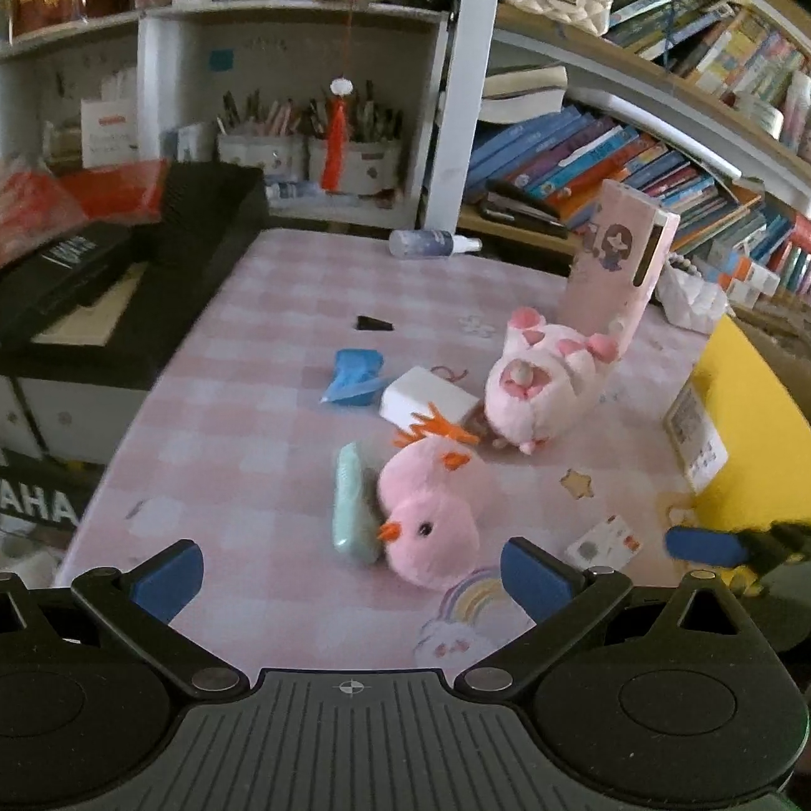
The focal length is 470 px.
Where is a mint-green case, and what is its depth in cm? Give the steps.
Position in the image: (352, 506)
Edges: (332, 504), (375, 504)
Span in pixels = 375 - 332 = 43 px
Real span: about 2.2 cm
Depth = focal length * real span / span in pixels = 470 * 2.2 / 43 = 24.0 cm
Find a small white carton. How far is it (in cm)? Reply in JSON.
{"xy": [601, 543], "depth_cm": 24.3}
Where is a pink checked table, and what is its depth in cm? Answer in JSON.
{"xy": [252, 387], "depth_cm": 32.8}
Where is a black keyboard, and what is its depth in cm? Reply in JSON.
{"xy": [59, 274], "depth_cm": 32.5}
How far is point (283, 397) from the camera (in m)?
0.324
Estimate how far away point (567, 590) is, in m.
0.095
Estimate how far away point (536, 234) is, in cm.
56.0
